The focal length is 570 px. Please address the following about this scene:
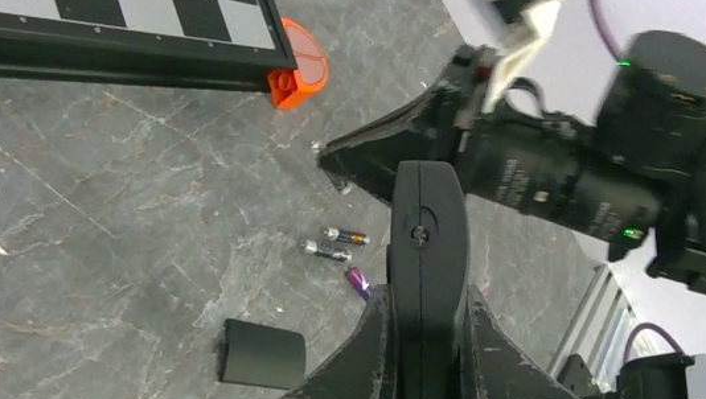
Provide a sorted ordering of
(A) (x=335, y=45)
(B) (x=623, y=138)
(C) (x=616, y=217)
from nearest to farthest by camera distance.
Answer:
1. (B) (x=623, y=138)
2. (C) (x=616, y=217)
3. (A) (x=335, y=45)

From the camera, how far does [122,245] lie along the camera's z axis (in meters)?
0.34

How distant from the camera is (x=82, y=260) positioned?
0.33m

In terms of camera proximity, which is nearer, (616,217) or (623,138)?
(623,138)

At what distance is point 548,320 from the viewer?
61.6 cm

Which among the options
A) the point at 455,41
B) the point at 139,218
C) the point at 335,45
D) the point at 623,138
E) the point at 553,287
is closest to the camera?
the point at 623,138

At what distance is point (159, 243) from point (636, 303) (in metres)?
0.68

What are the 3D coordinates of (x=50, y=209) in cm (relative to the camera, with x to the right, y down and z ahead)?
(-15.7, 0.6, 32.7)

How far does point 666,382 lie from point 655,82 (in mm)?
320

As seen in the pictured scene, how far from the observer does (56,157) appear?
34.0 centimetres

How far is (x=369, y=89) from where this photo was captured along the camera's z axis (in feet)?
1.83

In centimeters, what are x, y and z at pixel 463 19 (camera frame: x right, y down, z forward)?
(14.6, -23.6, 74.5)

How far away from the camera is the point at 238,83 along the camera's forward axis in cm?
44.3

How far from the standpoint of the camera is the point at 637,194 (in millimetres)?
295

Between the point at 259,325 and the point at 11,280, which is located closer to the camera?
the point at 11,280

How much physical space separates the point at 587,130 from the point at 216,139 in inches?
9.79

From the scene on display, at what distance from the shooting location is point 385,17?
62.6 centimetres

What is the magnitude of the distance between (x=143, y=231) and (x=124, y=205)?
18 mm

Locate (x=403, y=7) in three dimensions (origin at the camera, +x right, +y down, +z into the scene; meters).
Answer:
(0.060, -0.220, 0.661)

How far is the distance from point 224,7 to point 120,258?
0.613 feet

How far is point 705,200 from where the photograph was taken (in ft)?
0.91

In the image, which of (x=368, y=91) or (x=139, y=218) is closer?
(x=139, y=218)
